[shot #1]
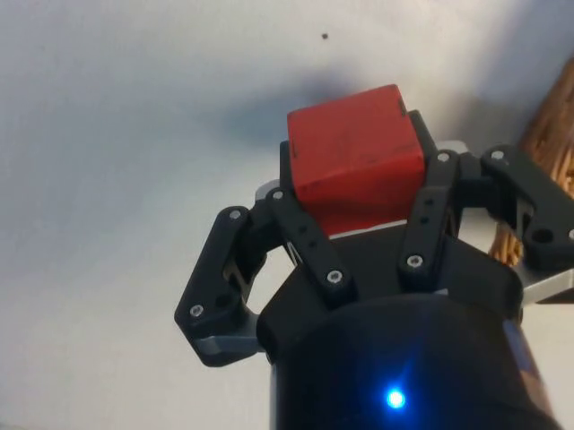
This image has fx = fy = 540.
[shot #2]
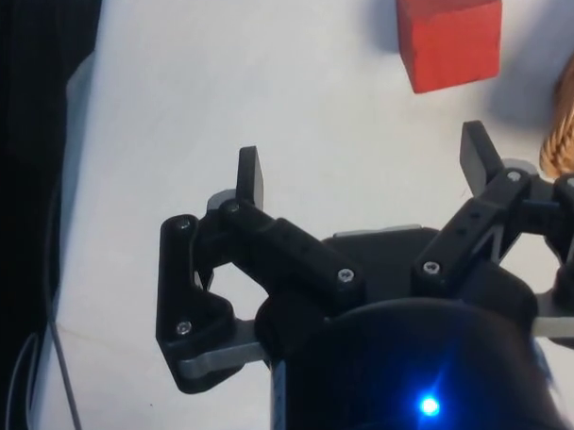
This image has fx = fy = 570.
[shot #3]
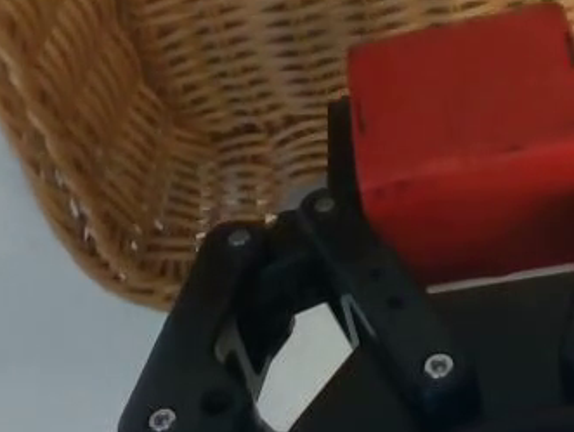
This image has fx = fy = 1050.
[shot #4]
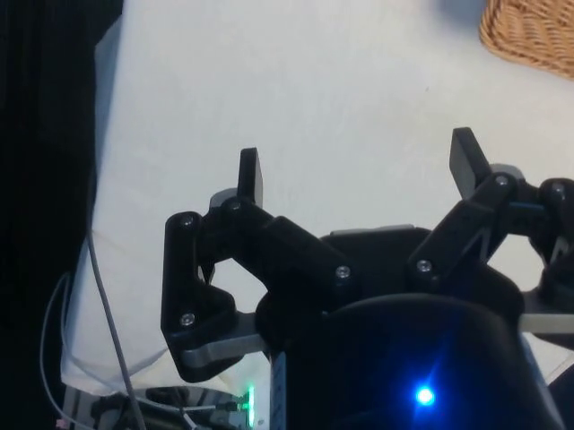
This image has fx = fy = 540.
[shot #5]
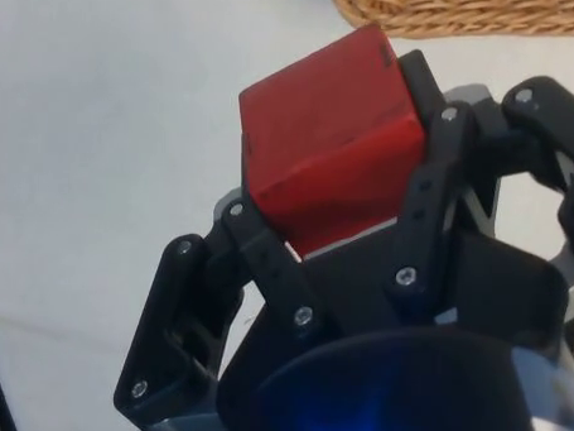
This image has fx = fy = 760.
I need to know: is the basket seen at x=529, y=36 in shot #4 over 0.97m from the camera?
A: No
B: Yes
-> A
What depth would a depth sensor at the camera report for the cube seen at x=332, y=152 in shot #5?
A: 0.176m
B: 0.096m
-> A
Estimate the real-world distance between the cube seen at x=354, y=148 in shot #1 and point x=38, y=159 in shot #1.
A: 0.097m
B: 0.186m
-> B
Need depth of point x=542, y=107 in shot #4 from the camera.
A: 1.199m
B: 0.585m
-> B
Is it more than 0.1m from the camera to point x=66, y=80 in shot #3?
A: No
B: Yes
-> B
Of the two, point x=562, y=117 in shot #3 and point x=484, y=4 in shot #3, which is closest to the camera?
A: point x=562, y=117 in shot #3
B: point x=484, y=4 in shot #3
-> A
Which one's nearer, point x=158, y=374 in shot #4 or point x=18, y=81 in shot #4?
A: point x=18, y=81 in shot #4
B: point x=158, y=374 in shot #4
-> B
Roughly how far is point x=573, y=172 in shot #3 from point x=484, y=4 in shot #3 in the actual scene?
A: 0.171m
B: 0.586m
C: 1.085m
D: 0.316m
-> A
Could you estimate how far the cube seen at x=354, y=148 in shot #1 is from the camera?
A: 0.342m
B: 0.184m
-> B
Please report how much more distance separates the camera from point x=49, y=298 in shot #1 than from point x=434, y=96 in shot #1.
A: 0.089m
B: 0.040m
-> A
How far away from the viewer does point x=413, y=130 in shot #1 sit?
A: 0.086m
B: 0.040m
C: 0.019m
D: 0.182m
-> D
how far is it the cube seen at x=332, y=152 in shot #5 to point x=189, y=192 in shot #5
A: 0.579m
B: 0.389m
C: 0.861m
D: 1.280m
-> B
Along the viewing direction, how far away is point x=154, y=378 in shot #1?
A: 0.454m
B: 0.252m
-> A
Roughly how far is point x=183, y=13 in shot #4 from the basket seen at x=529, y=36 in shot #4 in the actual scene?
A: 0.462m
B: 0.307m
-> B
